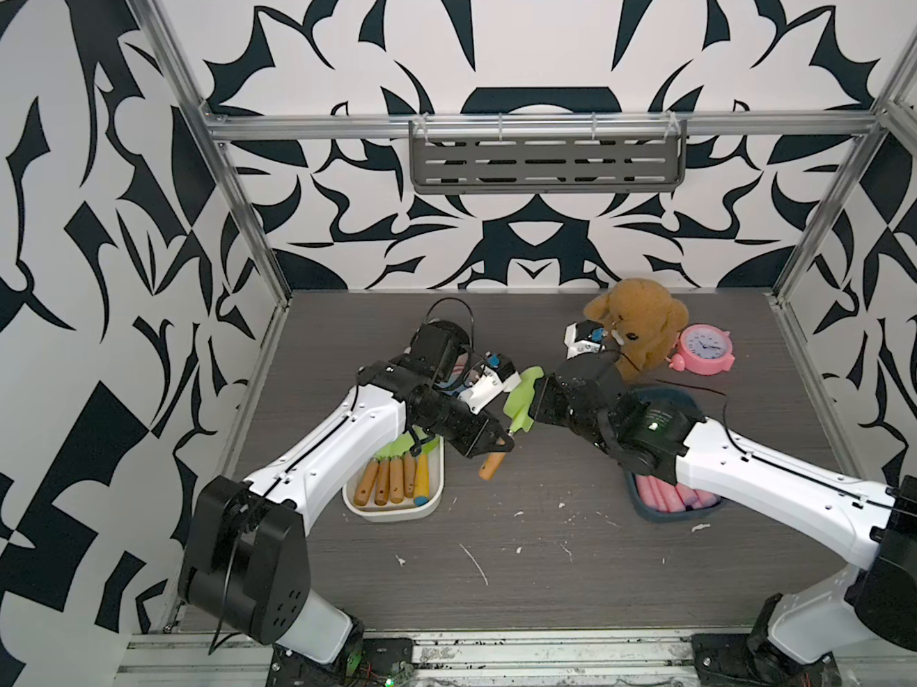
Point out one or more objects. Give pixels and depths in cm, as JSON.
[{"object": "pink alarm clock", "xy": [700, 349], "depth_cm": 110.1}]
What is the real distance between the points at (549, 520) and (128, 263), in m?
0.768
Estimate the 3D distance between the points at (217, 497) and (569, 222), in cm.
88.6
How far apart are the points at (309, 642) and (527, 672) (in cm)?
32.4
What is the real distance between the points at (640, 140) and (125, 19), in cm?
85.1
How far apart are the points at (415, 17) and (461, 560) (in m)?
0.863
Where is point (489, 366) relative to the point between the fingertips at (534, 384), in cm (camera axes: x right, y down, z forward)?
-6.6, -2.9, -3.7
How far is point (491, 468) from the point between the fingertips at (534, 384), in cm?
14.6
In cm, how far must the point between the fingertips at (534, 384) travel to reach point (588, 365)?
22.0
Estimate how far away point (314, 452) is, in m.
0.502
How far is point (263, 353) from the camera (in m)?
1.180
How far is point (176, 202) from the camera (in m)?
0.887
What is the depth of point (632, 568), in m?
0.857
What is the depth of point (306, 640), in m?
0.592
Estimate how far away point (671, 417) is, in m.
0.568
